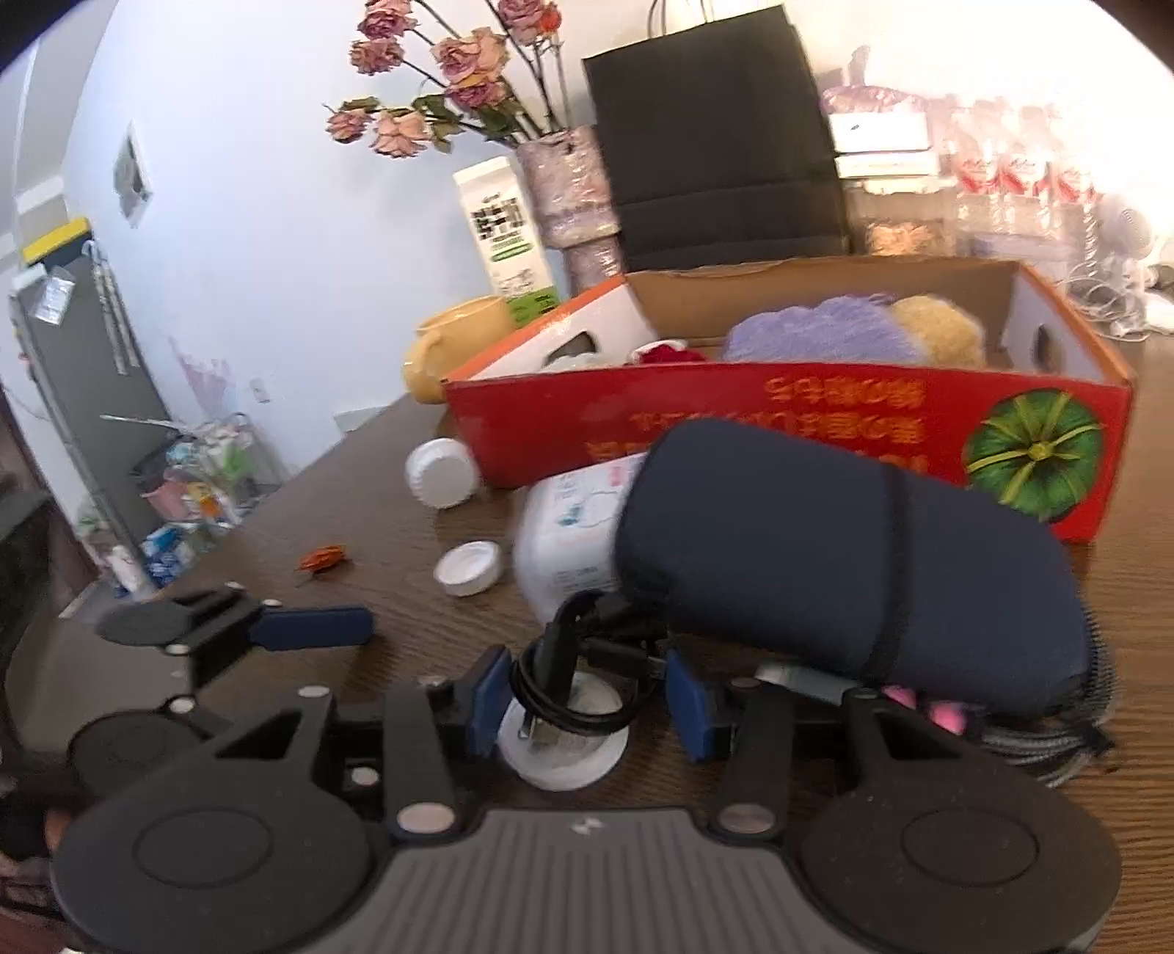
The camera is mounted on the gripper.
Using a heat-style depth colormap where near is light and far is dark, would the white cap located at (442, 472) or the dark pouch be the lighter patch? Answer the white cap located at (442, 472) or the dark pouch.
The dark pouch
Is pulling the white cap located at (442, 472) to the left in the photo a way to move it away from the dark pouch?
Yes
Which way, left or right in the camera's view, would the white cap located at (442, 472) move if kicked on the side turned toward the dark pouch?
Left
Viewed in portrait after an anticlockwise quarter-turn, does the cardboard box located at (1033, 428) lie toward the top or bottom?
Top
Of the white cap located at (442, 472) and the dark pouch, is the white cap located at (442, 472) the one that isn't nearer the camera?
Yes
Would tapping the cardboard box located at (1033, 428) from the left move it closer to the middle of the image?
No
